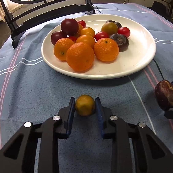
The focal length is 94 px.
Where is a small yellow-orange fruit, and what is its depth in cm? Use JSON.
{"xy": [85, 105], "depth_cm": 11.0}
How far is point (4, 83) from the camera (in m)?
0.175
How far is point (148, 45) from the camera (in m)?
0.157
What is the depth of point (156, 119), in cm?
9.9
